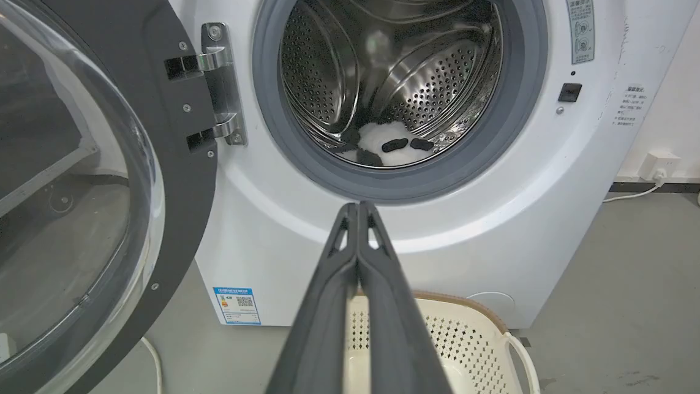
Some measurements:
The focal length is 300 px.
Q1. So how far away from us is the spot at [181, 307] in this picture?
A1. I'd estimate 66.3 cm.

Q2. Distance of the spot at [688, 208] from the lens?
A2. 99.8 cm.

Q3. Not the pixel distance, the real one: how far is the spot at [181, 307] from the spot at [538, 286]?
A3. I get 73.4 cm.

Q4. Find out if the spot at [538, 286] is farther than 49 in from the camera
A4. no

